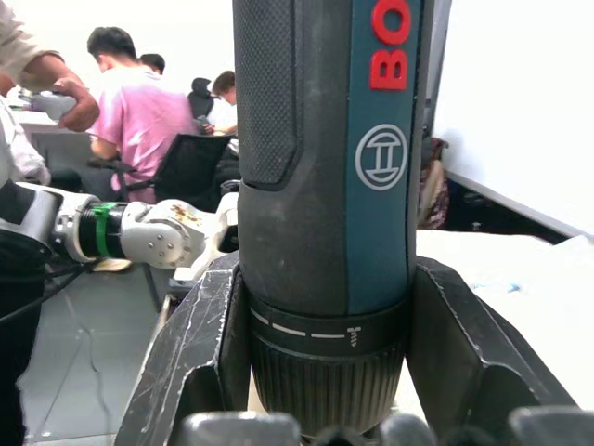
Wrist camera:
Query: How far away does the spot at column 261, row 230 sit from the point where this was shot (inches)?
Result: 2.7 inches
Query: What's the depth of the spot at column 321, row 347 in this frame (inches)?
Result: 2.8 inches
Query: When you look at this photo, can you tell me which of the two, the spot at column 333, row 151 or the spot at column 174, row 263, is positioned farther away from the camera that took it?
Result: the spot at column 174, row 263
